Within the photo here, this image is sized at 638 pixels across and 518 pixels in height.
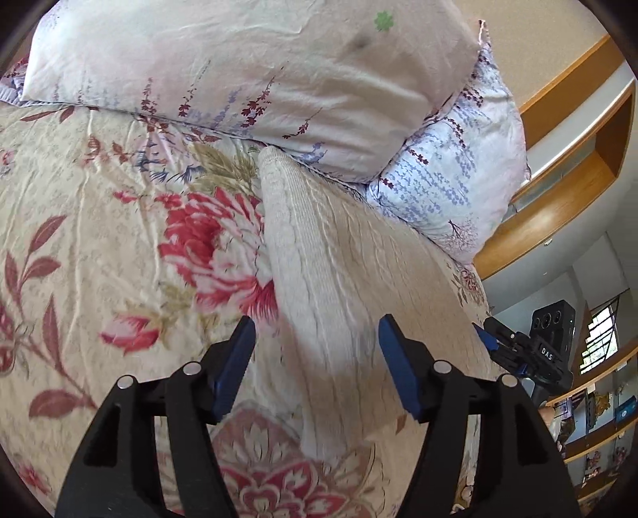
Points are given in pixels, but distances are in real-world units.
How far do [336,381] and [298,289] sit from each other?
5.3 centimetres

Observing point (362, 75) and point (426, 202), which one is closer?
point (362, 75)

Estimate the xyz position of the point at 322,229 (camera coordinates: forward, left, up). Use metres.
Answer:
(0.153, -0.003, 0.020)

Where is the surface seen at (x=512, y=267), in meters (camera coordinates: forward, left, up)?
(1.358, -1.402, -0.052)

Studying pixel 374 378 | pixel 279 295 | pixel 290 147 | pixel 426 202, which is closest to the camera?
pixel 374 378

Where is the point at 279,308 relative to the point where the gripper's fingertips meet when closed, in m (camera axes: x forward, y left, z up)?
(0.007, 0.021, 0.007)

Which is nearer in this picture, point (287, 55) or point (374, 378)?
point (374, 378)

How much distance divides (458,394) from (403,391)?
0.070 ft

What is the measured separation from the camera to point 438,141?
0.999 ft

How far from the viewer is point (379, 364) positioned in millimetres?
123

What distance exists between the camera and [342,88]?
0.187 meters

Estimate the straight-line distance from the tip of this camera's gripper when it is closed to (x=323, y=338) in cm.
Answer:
1.3

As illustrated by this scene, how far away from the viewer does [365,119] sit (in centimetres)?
23.4

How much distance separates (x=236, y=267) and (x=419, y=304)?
0.148 metres

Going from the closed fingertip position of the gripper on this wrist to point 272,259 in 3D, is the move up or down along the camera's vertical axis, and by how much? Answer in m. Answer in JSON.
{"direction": "up", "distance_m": 0.035}

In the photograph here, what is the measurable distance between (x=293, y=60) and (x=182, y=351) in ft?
0.720

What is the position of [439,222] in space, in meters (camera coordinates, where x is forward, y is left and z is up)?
(0.386, -0.212, 0.067)

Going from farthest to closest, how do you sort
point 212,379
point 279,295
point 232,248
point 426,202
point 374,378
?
1. point 426,202
2. point 232,248
3. point 279,295
4. point 374,378
5. point 212,379

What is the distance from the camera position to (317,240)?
0.145 m

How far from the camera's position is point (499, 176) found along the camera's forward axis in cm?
37.0

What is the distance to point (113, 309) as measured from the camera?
0.095 m

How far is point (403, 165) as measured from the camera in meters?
0.330

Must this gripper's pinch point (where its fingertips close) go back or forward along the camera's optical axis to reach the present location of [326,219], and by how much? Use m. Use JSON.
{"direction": "forward", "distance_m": 0.028}

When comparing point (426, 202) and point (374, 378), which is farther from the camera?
point (426, 202)

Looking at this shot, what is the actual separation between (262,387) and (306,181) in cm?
14.4

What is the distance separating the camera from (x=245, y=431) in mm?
107

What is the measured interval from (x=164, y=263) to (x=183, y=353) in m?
0.054
